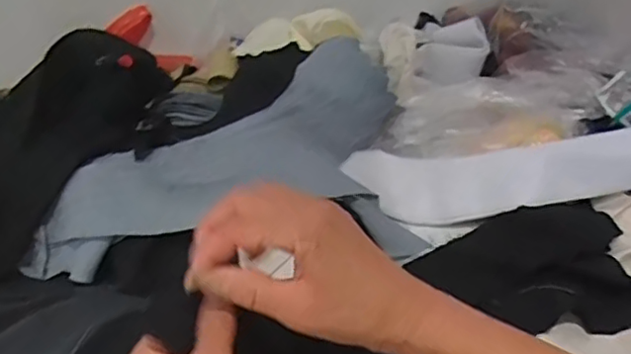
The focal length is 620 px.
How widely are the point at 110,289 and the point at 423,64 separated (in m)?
0.403

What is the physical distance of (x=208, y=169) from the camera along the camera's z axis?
1.678ft

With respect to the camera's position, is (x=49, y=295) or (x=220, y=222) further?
(x=49, y=295)

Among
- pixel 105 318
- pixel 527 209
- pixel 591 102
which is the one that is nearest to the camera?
pixel 105 318

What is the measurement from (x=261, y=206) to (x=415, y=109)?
0.329 meters

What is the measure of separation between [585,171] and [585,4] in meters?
0.268

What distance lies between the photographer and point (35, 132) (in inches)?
21.57

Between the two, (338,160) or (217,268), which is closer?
(217,268)

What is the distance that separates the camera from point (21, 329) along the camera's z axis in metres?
0.469

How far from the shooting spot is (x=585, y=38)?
2.212 feet

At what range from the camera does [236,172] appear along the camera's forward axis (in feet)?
1.688

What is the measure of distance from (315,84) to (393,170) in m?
0.111

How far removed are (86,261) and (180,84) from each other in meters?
0.190

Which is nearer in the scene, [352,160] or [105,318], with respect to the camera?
[105,318]

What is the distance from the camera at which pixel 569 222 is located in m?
0.549

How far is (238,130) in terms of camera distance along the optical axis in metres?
0.522

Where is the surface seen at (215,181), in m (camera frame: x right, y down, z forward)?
(-0.083, 0.004, 0.514)

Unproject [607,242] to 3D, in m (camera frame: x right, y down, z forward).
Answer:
(0.257, 0.058, 0.547)

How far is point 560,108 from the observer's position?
1.974 feet

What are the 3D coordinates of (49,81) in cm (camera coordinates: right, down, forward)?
(-24.0, -8.6, 56.1)

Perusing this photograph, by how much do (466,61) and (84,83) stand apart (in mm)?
383

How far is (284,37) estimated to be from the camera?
0.697 meters

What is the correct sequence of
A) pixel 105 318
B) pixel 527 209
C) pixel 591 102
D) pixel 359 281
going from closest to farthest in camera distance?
pixel 359 281
pixel 105 318
pixel 527 209
pixel 591 102
